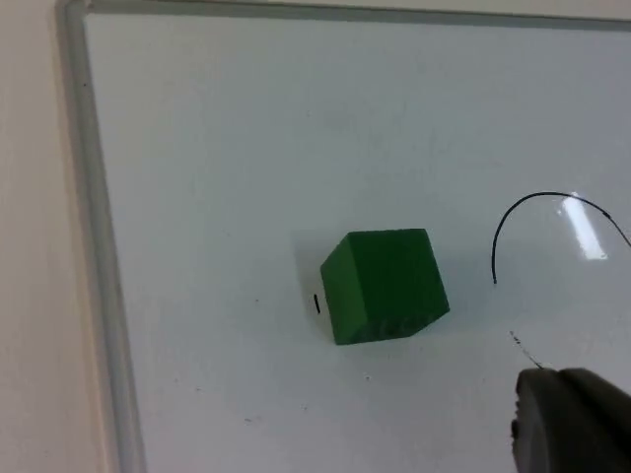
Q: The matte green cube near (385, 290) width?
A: About 6.8 cm.
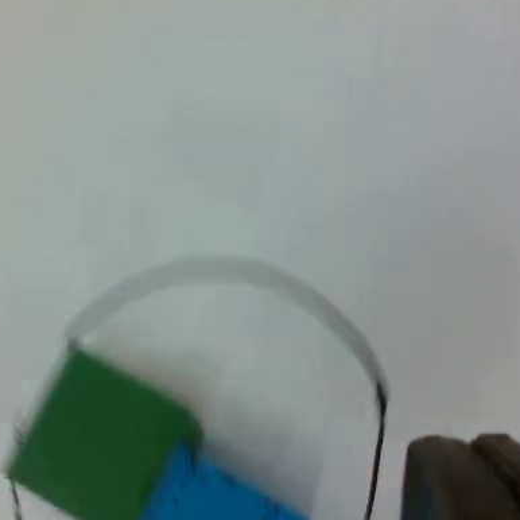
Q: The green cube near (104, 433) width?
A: About 4.5 cm.
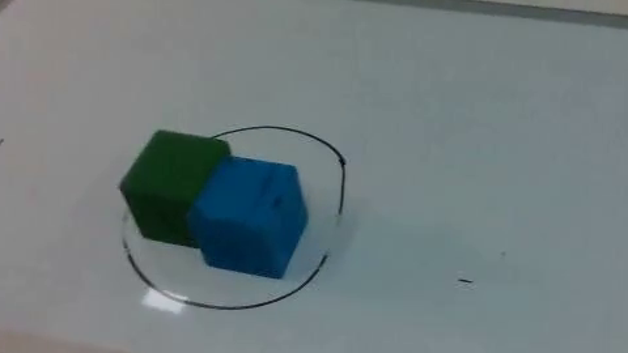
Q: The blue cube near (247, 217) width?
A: About 7.2 cm.
